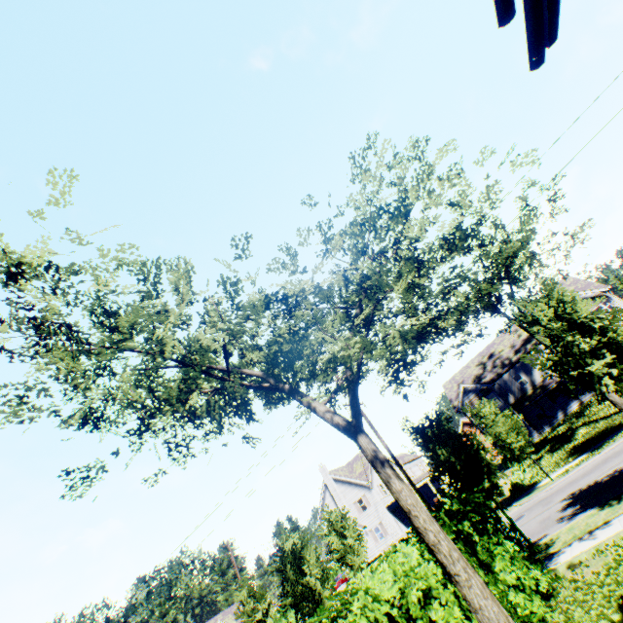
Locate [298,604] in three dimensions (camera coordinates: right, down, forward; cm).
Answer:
(-74, 1649, 1750)

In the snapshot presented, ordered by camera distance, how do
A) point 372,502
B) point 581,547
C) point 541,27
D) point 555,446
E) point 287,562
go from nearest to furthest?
point 541,27 < point 581,547 < point 287,562 < point 555,446 < point 372,502

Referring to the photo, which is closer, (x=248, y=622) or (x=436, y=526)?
(x=436, y=526)

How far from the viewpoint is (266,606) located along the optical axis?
3186 cm

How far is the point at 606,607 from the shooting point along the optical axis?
6043 mm

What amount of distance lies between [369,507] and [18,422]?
1610 inches

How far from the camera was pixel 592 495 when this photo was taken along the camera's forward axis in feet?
44.5

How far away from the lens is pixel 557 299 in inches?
493

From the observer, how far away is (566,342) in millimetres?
11883

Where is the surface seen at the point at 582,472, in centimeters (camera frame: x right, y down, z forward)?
(1545, 918, 1775)

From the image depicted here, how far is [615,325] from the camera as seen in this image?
453 inches

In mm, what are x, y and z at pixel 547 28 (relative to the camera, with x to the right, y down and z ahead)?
(3641, -4362, 4805)

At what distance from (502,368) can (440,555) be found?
37.4 metres

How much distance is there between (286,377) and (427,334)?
6.03 m

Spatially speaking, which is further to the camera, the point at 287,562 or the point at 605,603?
the point at 287,562

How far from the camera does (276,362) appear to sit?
37.0 feet

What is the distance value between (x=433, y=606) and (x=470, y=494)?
233 inches

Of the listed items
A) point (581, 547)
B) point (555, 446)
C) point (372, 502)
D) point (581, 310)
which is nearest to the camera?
point (581, 547)

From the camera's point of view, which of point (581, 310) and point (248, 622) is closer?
point (581, 310)

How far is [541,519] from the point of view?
15.3 meters

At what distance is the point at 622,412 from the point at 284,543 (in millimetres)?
25414

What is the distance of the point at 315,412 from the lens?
9.28 metres

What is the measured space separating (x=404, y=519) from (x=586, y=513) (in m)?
34.4
